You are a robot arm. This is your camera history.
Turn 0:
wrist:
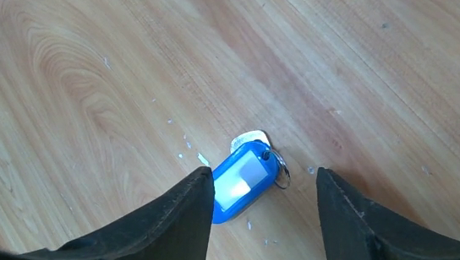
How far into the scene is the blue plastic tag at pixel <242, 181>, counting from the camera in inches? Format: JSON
{"answer_in": 6.3}
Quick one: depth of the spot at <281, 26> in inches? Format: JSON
{"answer_in": 6.1}
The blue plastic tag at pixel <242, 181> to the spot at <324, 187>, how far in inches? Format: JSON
{"answer_in": 1.5}
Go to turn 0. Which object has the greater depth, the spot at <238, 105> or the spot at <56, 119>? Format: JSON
{"answer": "spot at <56, 119>"}
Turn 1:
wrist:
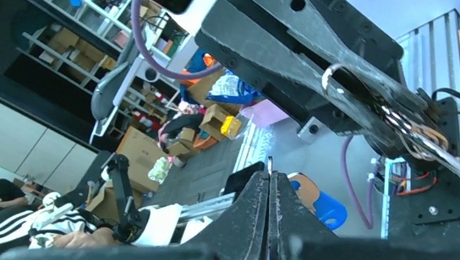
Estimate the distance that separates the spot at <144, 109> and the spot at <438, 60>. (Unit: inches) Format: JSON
{"answer_in": 163.2}
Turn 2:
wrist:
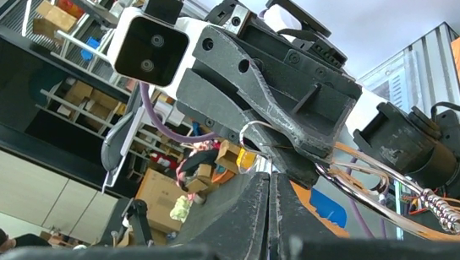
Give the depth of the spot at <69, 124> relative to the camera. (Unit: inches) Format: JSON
{"answer_in": 164.7}
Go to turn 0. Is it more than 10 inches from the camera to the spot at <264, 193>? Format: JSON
{"answer": false}
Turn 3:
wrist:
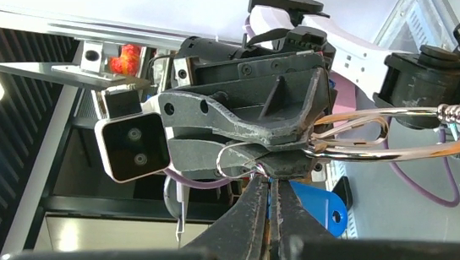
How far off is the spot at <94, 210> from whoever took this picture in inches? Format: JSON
{"answer_in": 151.8}
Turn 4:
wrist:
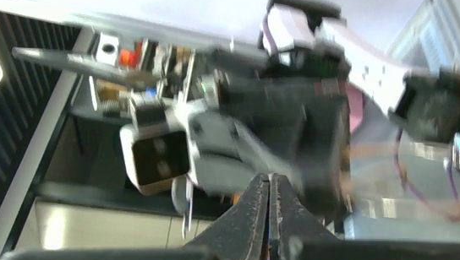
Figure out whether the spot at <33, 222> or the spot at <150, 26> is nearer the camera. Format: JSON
{"answer": "spot at <150, 26>"}
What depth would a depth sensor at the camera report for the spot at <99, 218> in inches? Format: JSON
{"answer_in": 152.1}
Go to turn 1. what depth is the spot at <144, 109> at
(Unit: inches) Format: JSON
{"answer_in": 177.2}
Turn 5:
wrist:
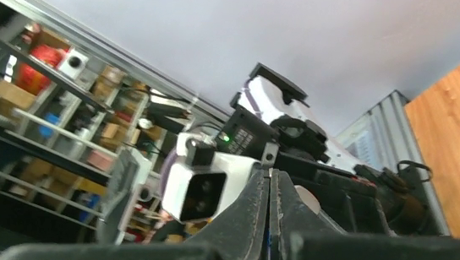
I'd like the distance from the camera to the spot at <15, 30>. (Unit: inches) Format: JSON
{"answer_in": 175.5}
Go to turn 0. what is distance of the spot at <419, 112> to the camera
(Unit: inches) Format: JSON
{"answer_in": 5.1}
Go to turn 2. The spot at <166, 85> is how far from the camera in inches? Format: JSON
{"answer_in": 10.3}
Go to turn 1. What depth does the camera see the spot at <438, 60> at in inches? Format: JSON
{"answer_in": 23.1}
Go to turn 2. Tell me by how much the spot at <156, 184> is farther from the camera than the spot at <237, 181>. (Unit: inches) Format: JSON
{"answer_in": 33.8}
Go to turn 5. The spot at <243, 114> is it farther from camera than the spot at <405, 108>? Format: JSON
{"answer": false}
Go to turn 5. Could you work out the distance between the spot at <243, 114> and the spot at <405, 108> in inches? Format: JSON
{"answer_in": 19.2}
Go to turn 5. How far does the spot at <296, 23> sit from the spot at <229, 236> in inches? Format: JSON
{"answer_in": 26.0}
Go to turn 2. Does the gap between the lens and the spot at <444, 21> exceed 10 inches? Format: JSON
{"answer": true}
